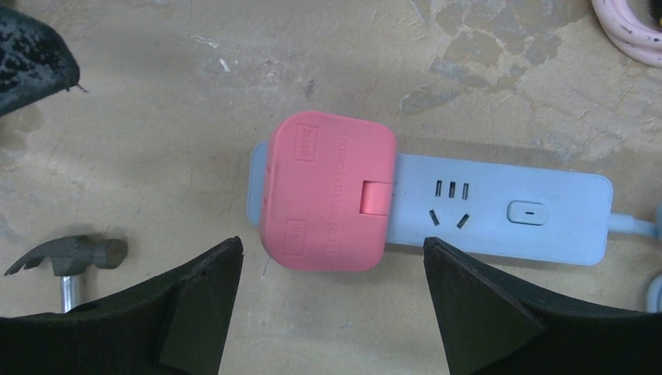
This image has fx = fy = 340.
1. Are the jaws located left of the blue power strip in this frame?
A) No
B) Yes
B) Yes
2. select one, left or right: which side of the blue power strip is the pink plug on in the picture?
A) right
B) left
B) left
